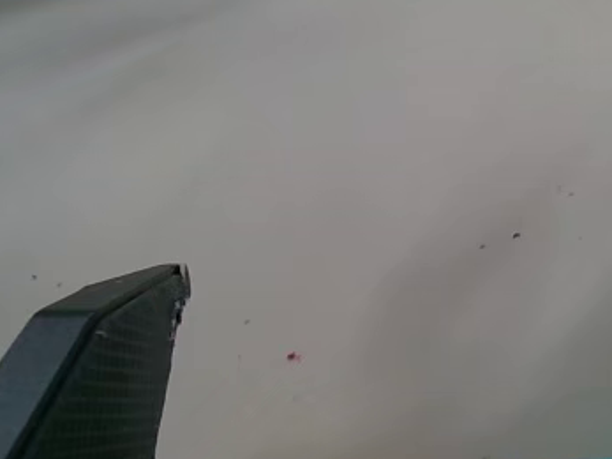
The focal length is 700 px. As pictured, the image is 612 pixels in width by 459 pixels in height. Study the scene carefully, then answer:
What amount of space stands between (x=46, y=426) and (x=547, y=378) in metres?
0.13

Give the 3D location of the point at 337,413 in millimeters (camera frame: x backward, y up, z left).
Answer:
(-172, -45, -8)

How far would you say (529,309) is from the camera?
0.597 ft

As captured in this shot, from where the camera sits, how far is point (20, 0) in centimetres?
33.7

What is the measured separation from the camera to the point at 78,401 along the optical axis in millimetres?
72

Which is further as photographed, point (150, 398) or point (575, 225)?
point (575, 225)

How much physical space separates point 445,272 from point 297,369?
50mm

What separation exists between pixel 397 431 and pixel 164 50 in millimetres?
191

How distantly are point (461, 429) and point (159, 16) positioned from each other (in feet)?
0.74

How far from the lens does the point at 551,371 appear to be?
16.9 cm

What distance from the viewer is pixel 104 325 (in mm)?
80

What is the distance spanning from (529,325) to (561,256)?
2.6 cm

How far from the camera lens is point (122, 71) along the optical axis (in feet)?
0.93

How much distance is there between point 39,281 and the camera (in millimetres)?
214

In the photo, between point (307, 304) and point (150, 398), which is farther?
point (307, 304)

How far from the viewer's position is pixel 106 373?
0.258 feet

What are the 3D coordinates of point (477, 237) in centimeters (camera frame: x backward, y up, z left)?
(-20.1, -0.2, -5.0)

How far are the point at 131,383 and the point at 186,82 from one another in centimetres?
20.5

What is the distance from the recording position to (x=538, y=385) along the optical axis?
0.17 meters

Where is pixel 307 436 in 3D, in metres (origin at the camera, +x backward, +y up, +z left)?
(-0.169, -0.050, -0.001)
